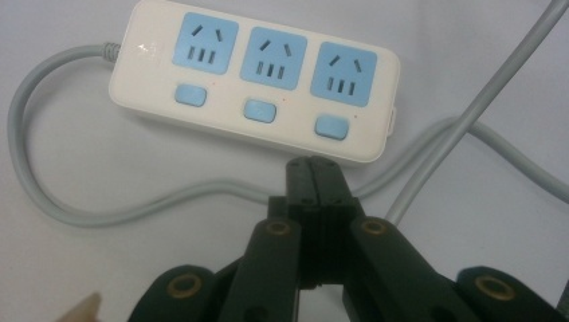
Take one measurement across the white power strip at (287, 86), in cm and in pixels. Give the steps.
Actual span ≈ 16.6 cm
Edge pixels: (120, 47), (393, 112)
Apparent span = √((393 - 120)² + (112 - 47)²) = 281 px
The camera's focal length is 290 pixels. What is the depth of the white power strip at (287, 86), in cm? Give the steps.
Depth = focal length × actual span / apparent span = 290 × 16.6 / 281 = 17.1 cm
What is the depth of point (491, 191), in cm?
19.1
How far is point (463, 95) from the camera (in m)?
0.20
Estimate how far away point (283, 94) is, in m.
0.17
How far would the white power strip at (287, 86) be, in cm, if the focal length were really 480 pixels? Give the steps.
Depth = focal length × actual span / apparent span = 480 × 16.6 / 281 = 28.4 cm
